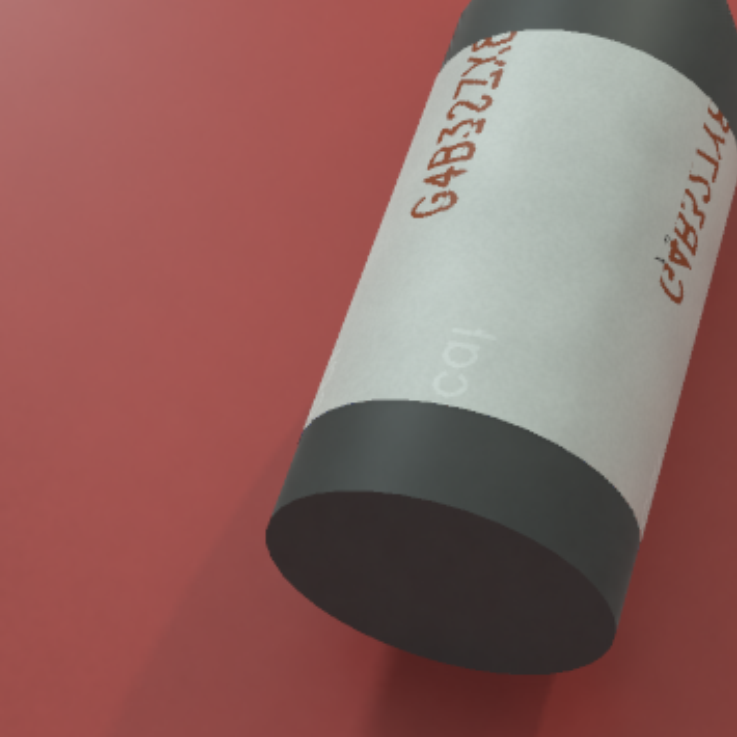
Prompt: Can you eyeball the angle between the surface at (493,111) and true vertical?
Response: 67 degrees.

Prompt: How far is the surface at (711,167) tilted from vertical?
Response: 28 degrees.

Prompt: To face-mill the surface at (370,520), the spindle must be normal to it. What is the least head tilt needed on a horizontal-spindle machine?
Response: 0 degrees.

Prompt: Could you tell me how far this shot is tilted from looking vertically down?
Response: 33 degrees.

